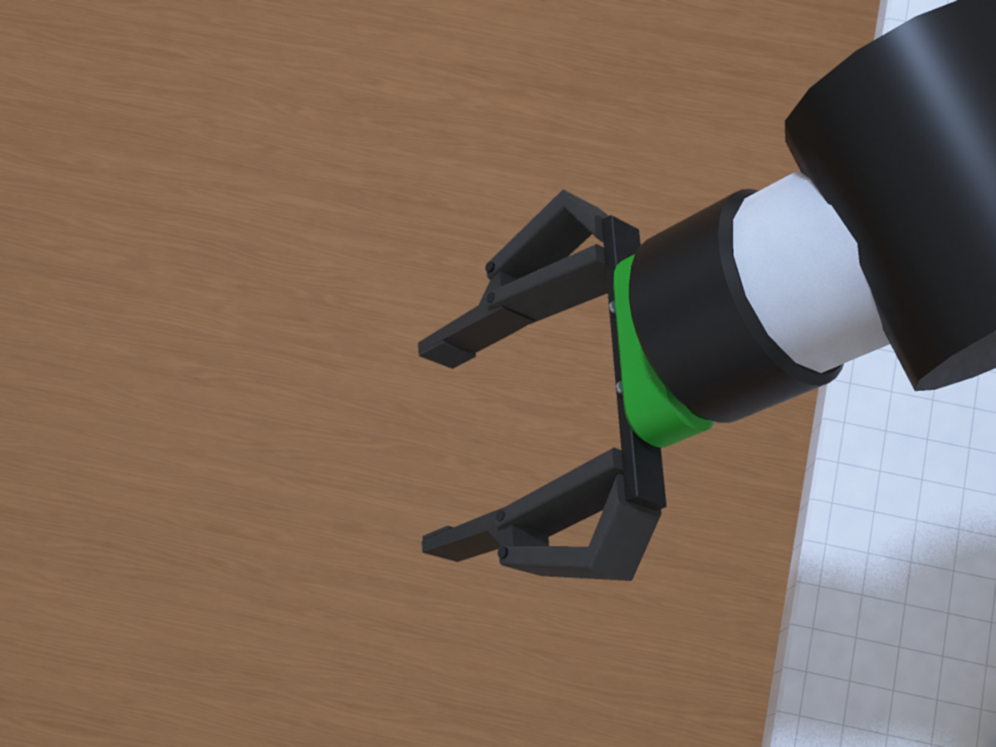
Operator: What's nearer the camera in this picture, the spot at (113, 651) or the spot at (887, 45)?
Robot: the spot at (887, 45)
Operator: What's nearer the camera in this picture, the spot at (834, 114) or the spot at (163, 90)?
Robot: the spot at (834, 114)
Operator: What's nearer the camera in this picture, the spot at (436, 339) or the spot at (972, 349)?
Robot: the spot at (972, 349)
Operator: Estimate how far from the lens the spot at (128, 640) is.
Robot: 1475 mm
